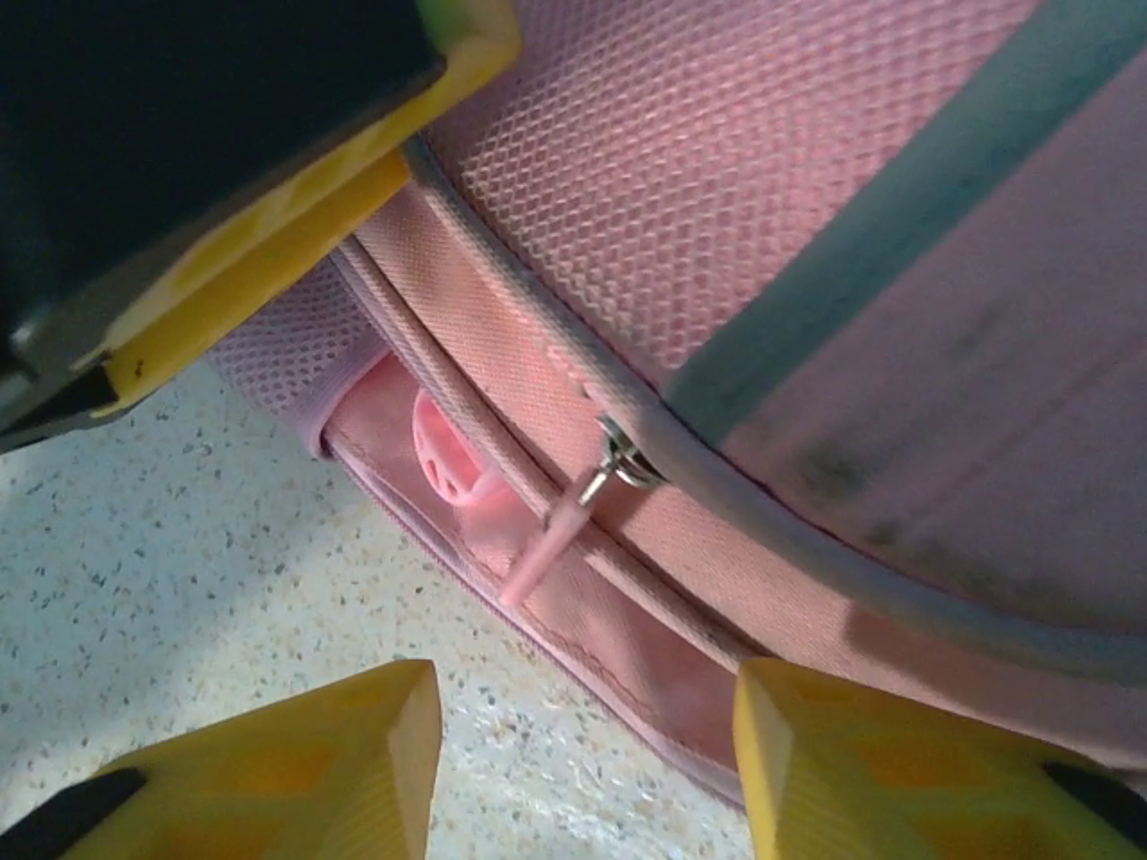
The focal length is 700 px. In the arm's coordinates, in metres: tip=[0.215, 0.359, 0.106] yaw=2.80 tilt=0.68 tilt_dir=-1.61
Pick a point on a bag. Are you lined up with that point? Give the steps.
Bag: pixel (782, 273)
Where the gripper would land, going straight down: (669, 634)
Offset right in the image ≈ 0.026 m
Offset up in the image ≈ 0.045 m
Image right, in the arm's axes = (cos(yaw), sin(yaw)) = (cos(2.80), sin(2.80)) = (-0.942, 0.335)
Image up, in the arm's axes = (-sin(yaw), cos(yaw)) = (-0.335, -0.942)
Move = offset right × image right + offset up × image up = 0.026 × (-0.942, 0.335) + 0.045 × (-0.335, -0.942) = (-0.040, -0.034) m
Target = tip + move = (0.215, 0.359) + (-0.040, -0.034) = (0.175, 0.325) m
Distance to move = √((-0.040)² + (-0.034)²) = 0.052 m
Lined up (within 0.02 m)? 0.052 ≥ 0.02, so no
